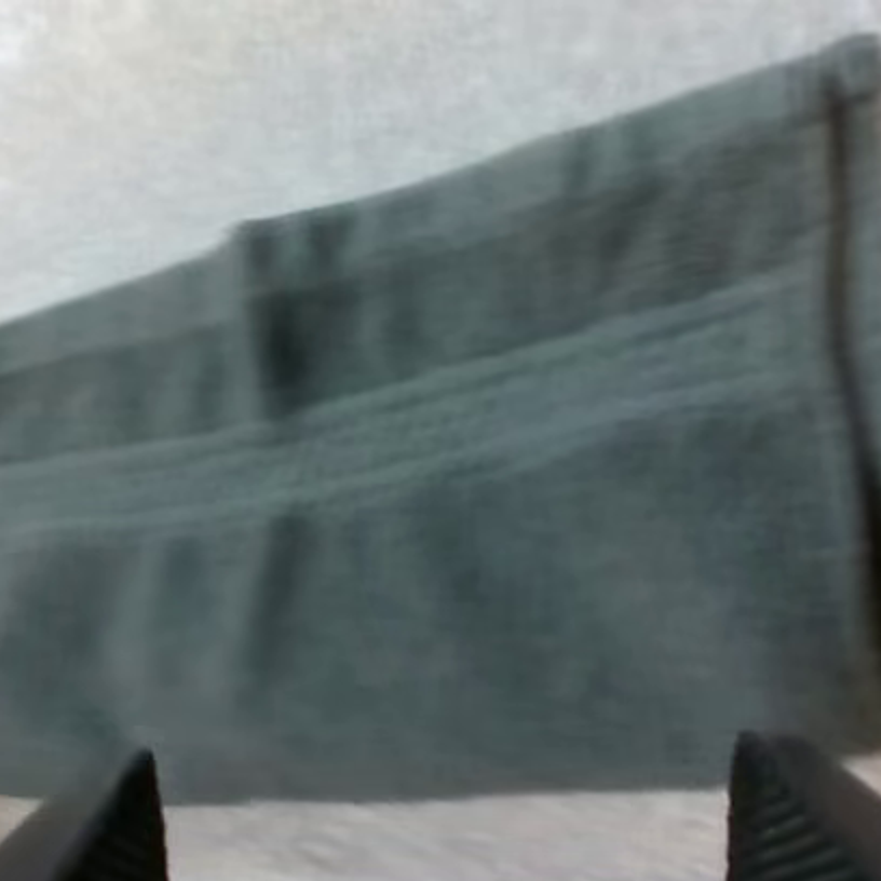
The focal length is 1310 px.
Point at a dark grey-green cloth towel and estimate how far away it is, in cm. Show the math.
Location: (491, 476)
Edges: (373, 198), (416, 794)
Apparent span = sqrt((416 - 373)^2 + (794 - 198)^2) = 598 px
Real span: about 14.5 cm
Depth = focal length * real span / apparent span = 1310 * 14.5 / 598 = 31.8 cm
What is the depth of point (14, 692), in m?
0.393
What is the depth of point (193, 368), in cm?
36.0
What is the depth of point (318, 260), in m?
0.335
